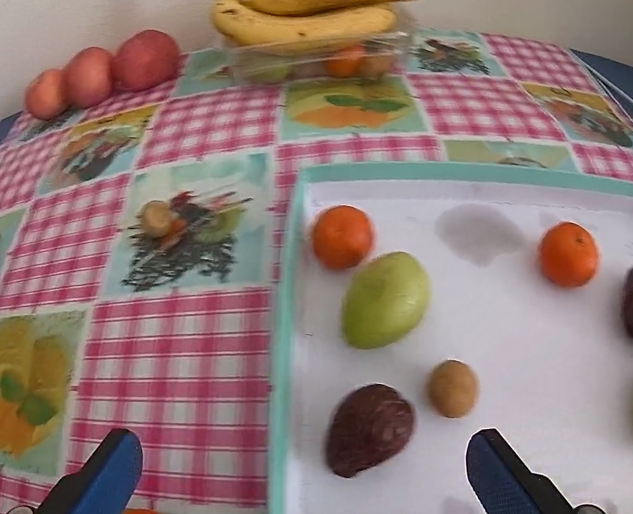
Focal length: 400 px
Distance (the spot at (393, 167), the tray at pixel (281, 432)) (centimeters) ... 17.0
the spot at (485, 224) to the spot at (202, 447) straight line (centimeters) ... 21.6
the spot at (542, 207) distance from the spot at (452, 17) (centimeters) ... 32.8
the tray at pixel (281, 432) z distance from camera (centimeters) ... 15.6
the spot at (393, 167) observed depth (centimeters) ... 24.3
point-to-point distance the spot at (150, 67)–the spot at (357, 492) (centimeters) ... 44.7
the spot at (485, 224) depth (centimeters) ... 24.3
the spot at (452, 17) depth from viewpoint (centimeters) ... 42.4
